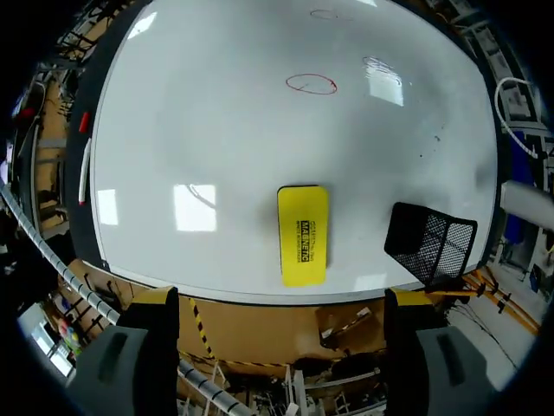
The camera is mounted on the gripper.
Input: how far away is the spot at pixel (380, 291) from the camera in this shot
(A) 15.6 cm
(B) 54.0 cm
(C) 35.7 cm
(D) 23.6 cm
Output: (D) 23.6 cm
Input: Distance of the spot at pixel (191, 106) relative to the spot at pixel (152, 107)?
(A) 1.3 cm
(B) 2.2 cm
(C) 3.8 cm
(D) 6.5 cm
Output: (D) 6.5 cm
Input: I want to know how far the spot at pixel (315, 124) is from the spot at pixel (356, 140).
(A) 10.6 cm
(B) 5.1 cm
Output: (B) 5.1 cm
Input: Would you say the spot at pixel (125, 189) lies more than 40 cm from where the camera is?
(A) Yes
(B) No
Output: (B) No
